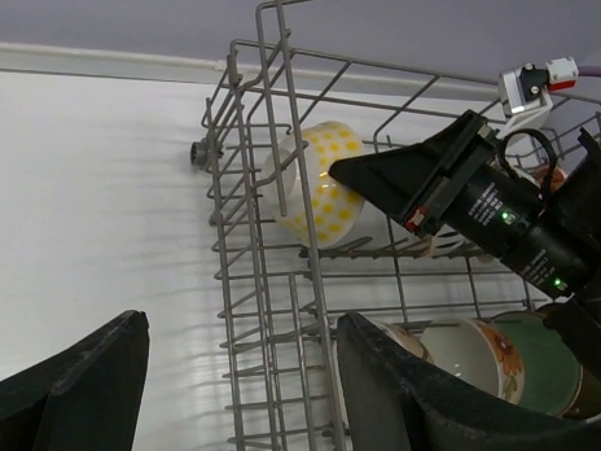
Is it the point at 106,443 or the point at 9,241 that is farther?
the point at 9,241

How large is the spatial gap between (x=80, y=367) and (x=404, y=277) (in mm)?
547

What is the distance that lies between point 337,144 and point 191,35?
10.01 inches

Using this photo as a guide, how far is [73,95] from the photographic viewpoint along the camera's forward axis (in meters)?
0.539

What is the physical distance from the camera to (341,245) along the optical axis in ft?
1.909

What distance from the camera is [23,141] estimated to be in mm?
499

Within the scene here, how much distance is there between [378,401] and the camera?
91mm

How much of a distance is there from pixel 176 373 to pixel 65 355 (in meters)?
0.407

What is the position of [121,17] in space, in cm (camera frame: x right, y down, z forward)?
(-19.1, -22.0, 53.9)

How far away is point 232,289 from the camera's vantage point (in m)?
0.534

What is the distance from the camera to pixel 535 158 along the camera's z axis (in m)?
0.822

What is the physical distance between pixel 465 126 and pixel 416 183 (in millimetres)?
55

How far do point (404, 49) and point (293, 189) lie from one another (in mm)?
370

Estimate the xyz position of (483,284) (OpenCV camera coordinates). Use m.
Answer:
(0.233, 0.076, 0.661)

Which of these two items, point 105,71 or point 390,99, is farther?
point 390,99

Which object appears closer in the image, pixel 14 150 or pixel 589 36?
pixel 14 150

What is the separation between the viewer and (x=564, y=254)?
375 millimetres

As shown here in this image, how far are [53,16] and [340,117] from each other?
13.83 inches

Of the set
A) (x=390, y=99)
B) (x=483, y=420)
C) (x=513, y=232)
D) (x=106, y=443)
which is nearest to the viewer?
(x=483, y=420)

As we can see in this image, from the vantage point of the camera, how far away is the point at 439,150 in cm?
40.6

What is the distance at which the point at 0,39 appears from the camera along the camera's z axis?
525mm

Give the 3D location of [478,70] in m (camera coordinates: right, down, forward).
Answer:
(0.261, -0.227, 0.783)

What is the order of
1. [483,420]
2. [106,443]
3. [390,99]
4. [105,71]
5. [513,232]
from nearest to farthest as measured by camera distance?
1. [483,420]
2. [106,443]
3. [513,232]
4. [105,71]
5. [390,99]
